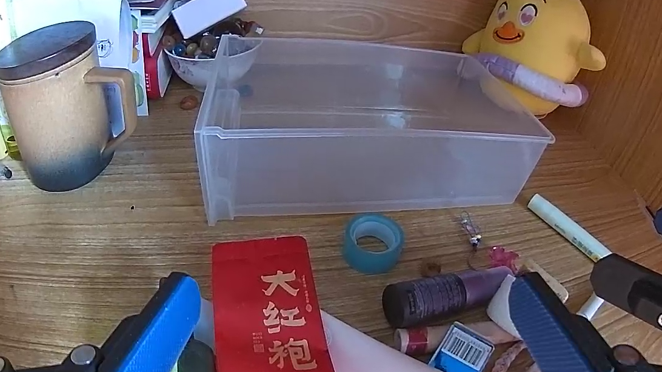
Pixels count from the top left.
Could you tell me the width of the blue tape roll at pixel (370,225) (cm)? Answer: About 3.7 cm
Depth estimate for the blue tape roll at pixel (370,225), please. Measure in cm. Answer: About 24.7 cm
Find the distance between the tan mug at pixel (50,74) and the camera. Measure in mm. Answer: About 176 mm
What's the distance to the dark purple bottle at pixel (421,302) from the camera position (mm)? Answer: About 189 mm
